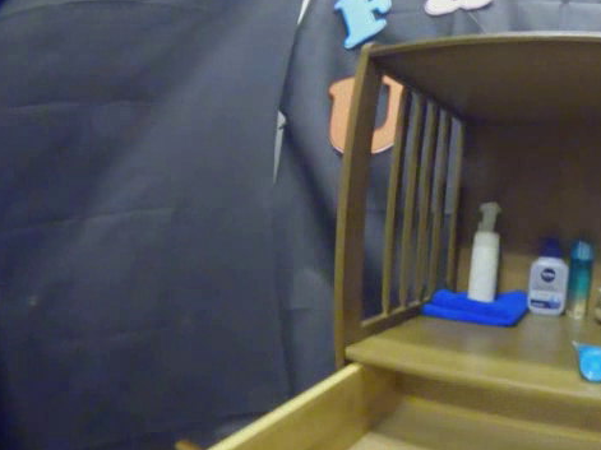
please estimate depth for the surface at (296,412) 0.342m
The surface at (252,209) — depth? 1.259m
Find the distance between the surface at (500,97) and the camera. 0.521m
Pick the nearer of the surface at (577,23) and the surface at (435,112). The surface at (435,112)
